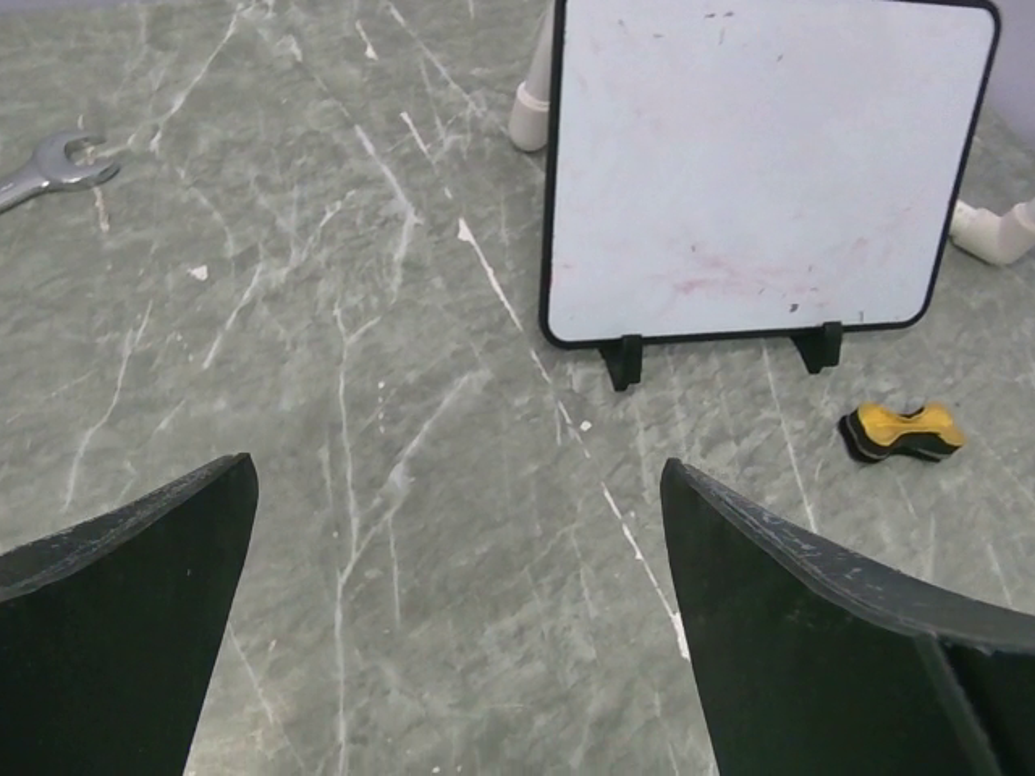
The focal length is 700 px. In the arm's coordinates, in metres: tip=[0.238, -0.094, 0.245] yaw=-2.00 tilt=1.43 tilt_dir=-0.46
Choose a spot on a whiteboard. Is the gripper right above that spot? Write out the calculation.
Whiteboard: pixel (762, 122)
Spot straight below the gripper: (385, 667)
Gap right in the picture ≈ 0.193 m
Gap up in the picture ≈ 0.293 m
Picture right, in the arm's axes = (cos(yaw), sin(yaw)) = (cos(-2.00), sin(-2.00)) = (-0.416, -0.909)
Picture up, in the arm's axes = (-sin(yaw), cos(yaw)) = (0.909, -0.416)
Move = gap right × picture right + gap up × picture up = 0.193 × (-0.416, -0.909) + 0.293 × (0.909, -0.416) = (0.186, -0.297) m
Goal = tip + move = (0.238, -0.094) + (0.186, -0.297) = (0.424, -0.391) m
Distance to move = √(0.186² + (-0.297)²) = 0.350 m
Lined up (within 0.02 m)? 0.350 ≥ 0.02, so no
